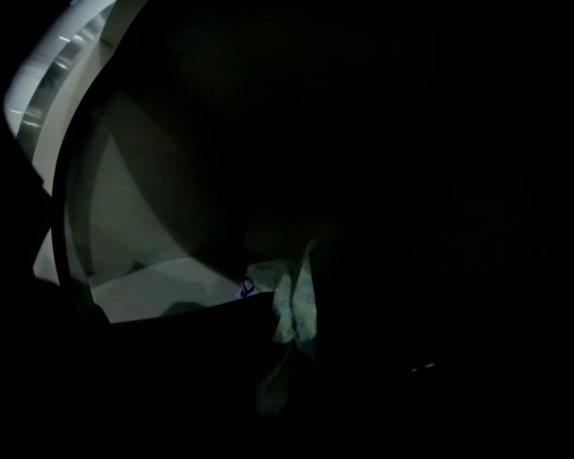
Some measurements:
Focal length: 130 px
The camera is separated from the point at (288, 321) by 4 inches.
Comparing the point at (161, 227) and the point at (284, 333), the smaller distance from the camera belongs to the point at (284, 333).
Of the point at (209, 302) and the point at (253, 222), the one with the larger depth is the point at (253, 222).
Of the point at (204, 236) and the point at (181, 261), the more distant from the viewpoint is the point at (204, 236).
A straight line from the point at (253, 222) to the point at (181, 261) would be 8 inches long.
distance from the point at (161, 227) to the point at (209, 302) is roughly 5 inches
